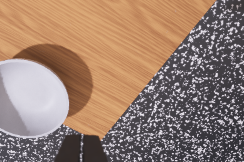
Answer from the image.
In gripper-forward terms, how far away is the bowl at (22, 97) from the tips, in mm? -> Approx. 138mm.
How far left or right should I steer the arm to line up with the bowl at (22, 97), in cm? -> It's 7.6cm left.
